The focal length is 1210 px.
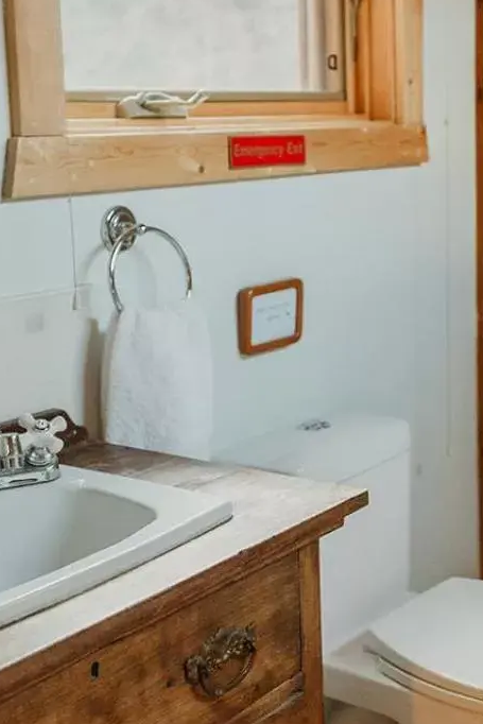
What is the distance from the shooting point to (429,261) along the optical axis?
2333 millimetres

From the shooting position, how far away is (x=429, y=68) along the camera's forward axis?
2271 millimetres

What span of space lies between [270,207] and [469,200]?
66cm

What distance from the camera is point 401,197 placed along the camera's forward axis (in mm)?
2233

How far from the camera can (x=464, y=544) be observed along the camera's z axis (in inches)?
98.9

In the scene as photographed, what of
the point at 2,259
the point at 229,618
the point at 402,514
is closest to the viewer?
the point at 229,618

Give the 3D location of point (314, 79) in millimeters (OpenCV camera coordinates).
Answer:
(135, -523, 2208)

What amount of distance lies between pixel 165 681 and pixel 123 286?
2.23ft

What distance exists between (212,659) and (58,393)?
0.53 m

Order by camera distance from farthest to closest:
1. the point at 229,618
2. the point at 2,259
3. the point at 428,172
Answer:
the point at 428,172, the point at 2,259, the point at 229,618

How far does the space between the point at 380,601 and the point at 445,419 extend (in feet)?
1.94

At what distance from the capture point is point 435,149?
7.60ft

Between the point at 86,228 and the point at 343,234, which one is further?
the point at 343,234

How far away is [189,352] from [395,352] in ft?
2.33

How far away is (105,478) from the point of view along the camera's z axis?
1.42m

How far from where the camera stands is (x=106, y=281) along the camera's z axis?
168cm

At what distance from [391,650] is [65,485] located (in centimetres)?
60

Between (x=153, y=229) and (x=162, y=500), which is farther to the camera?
(x=153, y=229)

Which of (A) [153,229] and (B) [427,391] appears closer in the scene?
(A) [153,229]

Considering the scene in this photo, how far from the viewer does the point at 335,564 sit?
1.81 meters

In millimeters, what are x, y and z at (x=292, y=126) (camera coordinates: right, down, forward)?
(86, -397, 2019)

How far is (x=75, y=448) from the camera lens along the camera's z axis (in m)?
1.61

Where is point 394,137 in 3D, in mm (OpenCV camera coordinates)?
(277, -408, 2168)
